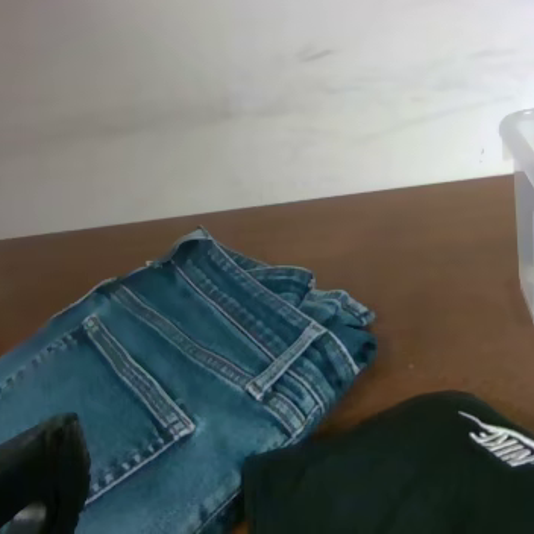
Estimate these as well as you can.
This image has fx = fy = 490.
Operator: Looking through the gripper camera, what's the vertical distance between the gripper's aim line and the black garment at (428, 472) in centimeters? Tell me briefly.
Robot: A correction of 11.5 cm down.
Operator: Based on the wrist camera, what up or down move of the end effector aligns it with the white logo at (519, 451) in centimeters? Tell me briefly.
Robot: Approximately 10.1 cm down.
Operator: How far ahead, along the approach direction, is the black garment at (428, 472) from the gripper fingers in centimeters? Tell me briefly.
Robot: Approximately 9.1 cm.
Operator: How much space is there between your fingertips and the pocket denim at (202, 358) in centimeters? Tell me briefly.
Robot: About 25.2 cm straight-line.
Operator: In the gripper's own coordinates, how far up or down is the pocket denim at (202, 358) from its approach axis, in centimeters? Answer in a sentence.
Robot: Shift 13.2 cm down.
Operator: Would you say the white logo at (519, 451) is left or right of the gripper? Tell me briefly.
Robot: Easy: right.
